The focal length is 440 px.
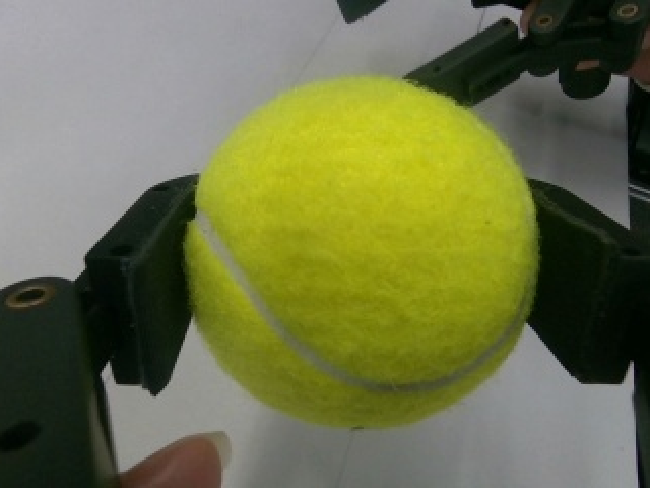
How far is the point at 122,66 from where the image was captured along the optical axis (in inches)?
9.80

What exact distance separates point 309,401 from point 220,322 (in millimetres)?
23

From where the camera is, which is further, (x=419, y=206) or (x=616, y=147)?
(x=616, y=147)

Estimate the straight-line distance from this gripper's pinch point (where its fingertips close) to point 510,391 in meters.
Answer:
0.12

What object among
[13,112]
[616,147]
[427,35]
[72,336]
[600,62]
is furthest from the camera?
[427,35]

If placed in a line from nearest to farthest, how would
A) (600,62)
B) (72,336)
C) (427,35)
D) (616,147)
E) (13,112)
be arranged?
(72,336)
(600,62)
(13,112)
(616,147)
(427,35)

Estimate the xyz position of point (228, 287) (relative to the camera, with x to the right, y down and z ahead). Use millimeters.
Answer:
(-18, 8, 81)

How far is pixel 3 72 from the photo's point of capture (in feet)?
0.77

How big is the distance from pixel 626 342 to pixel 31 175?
0.762 ft

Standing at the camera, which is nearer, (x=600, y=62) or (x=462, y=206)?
(x=462, y=206)

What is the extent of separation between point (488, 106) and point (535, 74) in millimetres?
121

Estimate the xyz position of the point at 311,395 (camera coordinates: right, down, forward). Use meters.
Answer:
(-0.002, 0.028, 0.081)

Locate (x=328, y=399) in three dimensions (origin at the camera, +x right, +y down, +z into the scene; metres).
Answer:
(0.001, 0.028, 0.081)

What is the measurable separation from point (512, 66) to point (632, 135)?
0.625ft

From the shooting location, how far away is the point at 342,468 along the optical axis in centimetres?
15.8

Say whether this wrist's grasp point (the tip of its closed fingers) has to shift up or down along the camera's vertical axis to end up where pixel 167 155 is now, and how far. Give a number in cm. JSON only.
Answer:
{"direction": "up", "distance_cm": 4.0}

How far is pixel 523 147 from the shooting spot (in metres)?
0.26

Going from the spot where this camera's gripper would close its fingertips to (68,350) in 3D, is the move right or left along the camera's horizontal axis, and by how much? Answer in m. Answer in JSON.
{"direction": "left", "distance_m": 0.040}

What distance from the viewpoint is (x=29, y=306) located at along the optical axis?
0.228ft

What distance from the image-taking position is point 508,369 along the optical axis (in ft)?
0.61

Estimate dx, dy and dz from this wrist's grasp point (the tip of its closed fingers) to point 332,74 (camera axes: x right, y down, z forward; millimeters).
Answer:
(0, -100, 164)

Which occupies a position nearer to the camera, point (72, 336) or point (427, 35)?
point (72, 336)

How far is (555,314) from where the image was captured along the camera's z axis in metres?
0.09

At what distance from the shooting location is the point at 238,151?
3.23 inches

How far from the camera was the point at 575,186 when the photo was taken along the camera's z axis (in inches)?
9.79

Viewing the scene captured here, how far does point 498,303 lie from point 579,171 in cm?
21.8

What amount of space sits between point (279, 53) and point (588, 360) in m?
0.25
